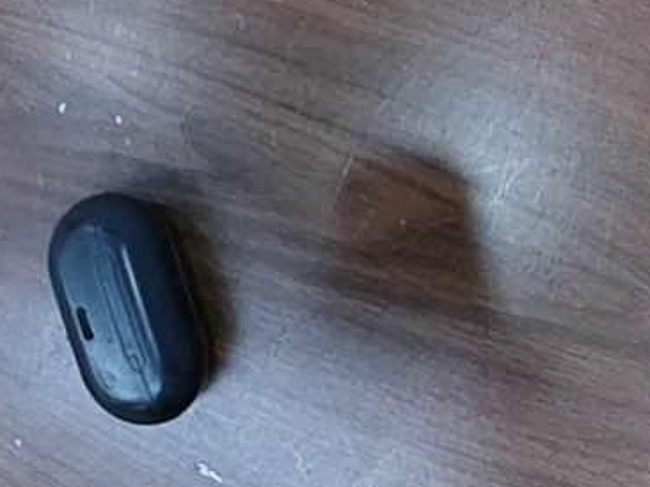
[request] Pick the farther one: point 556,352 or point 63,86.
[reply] point 63,86
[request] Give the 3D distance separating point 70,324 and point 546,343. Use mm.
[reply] 131 mm
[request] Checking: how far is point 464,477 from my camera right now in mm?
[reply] 160 mm
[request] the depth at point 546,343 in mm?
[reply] 154 mm
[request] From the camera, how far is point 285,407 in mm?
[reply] 169 mm
